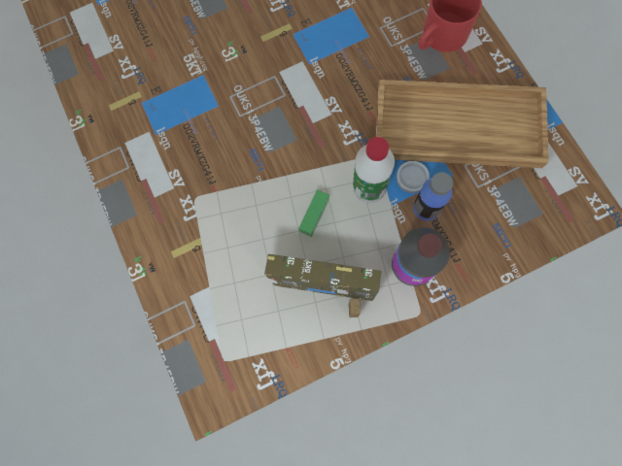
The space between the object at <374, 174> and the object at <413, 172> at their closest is 0.017 m.
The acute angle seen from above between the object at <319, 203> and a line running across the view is 65°.
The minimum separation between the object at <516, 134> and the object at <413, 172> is 0.005 m.
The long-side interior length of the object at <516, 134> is 0.257 m.
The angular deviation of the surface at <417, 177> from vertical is 90°.
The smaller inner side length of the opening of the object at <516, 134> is 0.116 m.
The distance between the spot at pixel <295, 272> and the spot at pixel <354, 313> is 0.104 m.
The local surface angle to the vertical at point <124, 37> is 90°.
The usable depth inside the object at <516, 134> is 0.018 m.
